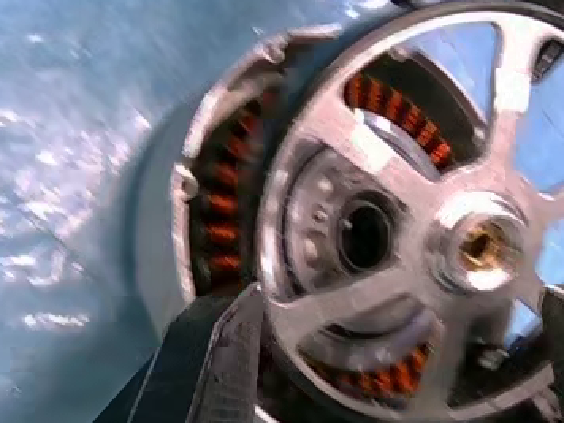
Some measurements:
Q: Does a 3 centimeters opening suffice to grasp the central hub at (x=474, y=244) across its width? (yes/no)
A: yes
